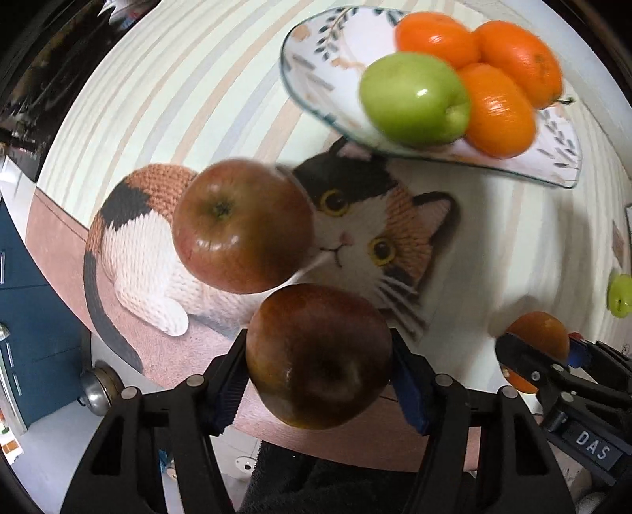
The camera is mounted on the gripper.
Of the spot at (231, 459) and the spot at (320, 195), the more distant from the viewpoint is the spot at (231, 459).
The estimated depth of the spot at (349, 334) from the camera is 8.1 cm.
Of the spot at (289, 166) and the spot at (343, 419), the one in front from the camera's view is the spot at (343, 419).
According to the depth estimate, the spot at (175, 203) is 13.9 cm from the camera.
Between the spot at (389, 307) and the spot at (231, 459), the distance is 129.8 cm.
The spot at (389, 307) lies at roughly 13.5 cm from the camera.
